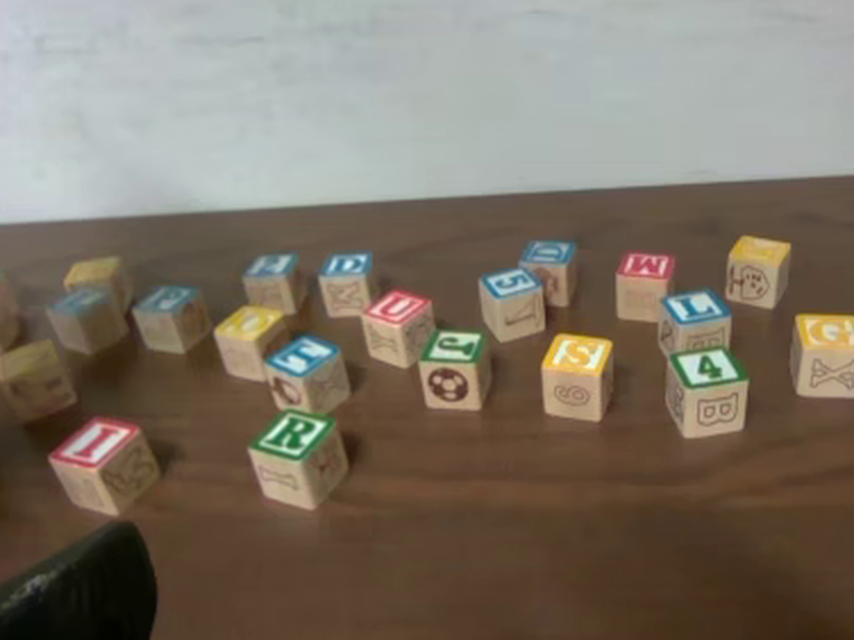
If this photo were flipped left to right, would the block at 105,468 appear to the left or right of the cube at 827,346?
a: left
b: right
b
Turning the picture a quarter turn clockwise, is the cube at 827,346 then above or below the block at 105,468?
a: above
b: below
b
